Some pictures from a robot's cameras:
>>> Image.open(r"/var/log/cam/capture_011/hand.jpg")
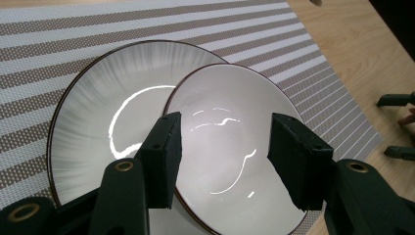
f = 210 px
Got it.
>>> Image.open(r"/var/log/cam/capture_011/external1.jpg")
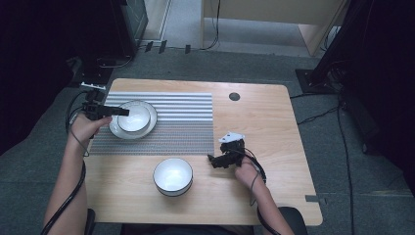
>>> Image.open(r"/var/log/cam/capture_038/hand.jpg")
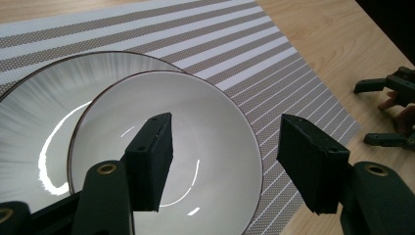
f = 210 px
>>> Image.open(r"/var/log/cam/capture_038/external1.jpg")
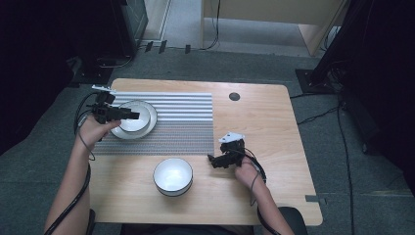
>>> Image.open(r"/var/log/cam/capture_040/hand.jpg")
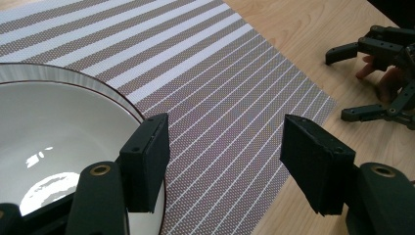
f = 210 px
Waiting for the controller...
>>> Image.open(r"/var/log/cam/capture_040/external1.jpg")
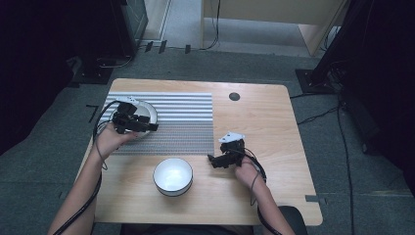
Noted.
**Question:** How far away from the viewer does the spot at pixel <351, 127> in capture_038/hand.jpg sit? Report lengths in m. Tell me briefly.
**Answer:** Maybe 0.31 m.

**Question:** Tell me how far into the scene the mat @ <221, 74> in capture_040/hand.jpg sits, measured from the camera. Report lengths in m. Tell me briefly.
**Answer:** Looks like 0.24 m.

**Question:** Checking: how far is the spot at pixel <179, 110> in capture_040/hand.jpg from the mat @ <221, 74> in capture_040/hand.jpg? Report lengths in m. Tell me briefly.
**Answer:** I'd say 0.07 m.

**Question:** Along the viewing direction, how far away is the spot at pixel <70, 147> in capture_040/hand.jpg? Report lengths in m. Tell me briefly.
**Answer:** 0.16 m.

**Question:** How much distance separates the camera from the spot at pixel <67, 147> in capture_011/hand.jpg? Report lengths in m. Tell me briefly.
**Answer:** That's 0.14 m.

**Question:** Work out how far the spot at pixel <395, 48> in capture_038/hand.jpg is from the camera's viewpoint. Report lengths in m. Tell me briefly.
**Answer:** 0.50 m from the camera.

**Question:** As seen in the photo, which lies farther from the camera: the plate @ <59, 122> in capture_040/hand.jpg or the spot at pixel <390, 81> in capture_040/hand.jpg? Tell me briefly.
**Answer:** The spot at pixel <390, 81> in capture_040/hand.jpg is further.

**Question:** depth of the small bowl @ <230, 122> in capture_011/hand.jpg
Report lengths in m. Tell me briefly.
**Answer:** Maybe 0.20 m.

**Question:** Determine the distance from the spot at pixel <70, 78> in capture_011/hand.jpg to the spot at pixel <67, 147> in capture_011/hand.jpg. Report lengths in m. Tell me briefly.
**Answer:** ~0.06 m

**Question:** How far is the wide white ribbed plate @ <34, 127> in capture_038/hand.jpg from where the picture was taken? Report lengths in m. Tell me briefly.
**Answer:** Depth: 0.16 m.

